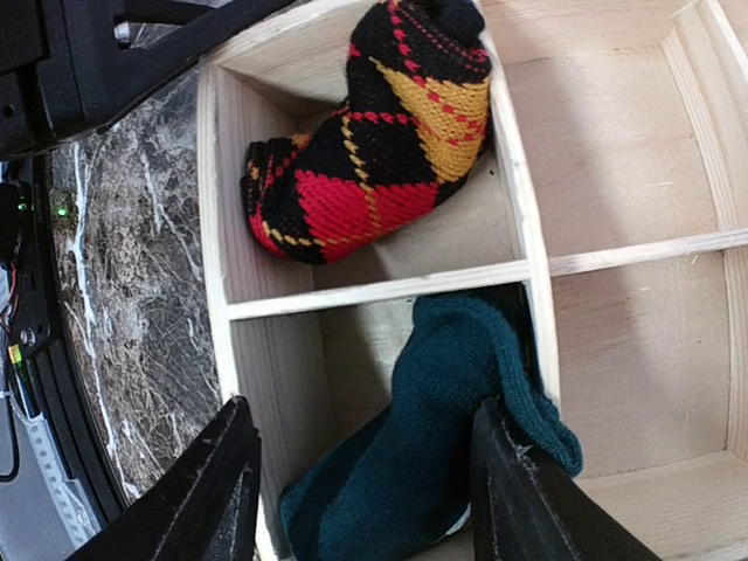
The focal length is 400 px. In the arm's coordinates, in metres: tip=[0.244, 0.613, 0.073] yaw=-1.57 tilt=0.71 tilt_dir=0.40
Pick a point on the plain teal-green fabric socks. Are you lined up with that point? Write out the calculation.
Plain teal-green fabric socks: at (433, 433)
Spot straight below the gripper: (378, 414)
Gap right in the picture ≈ 0.013 m
Gap up in the picture ≈ -0.003 m
Picture right, in the arm's axes = (cos(yaw), sin(yaw)) = (cos(-1.57), sin(-1.57)) = (0.001, -1.000)
Picture up, in the arm's axes = (-sin(yaw), cos(yaw)) = (1.000, 0.001)
Move = gap right * picture right + gap up * picture up = 0.013 * (0.001, -1.000) + (-0.003) * (1.000, 0.001) = (-0.003, -0.013) m
New position = tip + move = (0.244, 0.613) + (-0.003, -0.013) = (0.241, 0.600) m
Length of the move = sqrt((-0.003)^2 + (-0.013)^2) = 0.013 m
Lined up (within 0.02 m)? 0.013 < 0.02, so yes
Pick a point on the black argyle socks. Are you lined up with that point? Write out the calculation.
Black argyle socks: at (374, 152)
Spot straight below the gripper: (378, 414)
Gap right in the picture ≈ -0.002 m
Gap up in the picture ≈ 0.062 m
Picture right, in the arm's axes = (cos(yaw), sin(yaw)) = (cos(-1.57), sin(-1.57)) = (0.001, -1.000)
Picture up, in the arm's axes = (-sin(yaw), cos(yaw)) = (1.000, 0.001)
Move = gap right * picture right + gap up * picture up = -0.002 * (0.001, -1.000) + 0.062 * (1.000, 0.001) = (0.062, 0.002) m
New position = tip + move = (0.244, 0.613) + (0.062, 0.002) = (0.306, 0.615) m
Length of the move = sqrt(0.062^2 + 0.002^2) = 0.062 m
Lined up (within 0.02 m)? 0.062 >= 0.02, so no
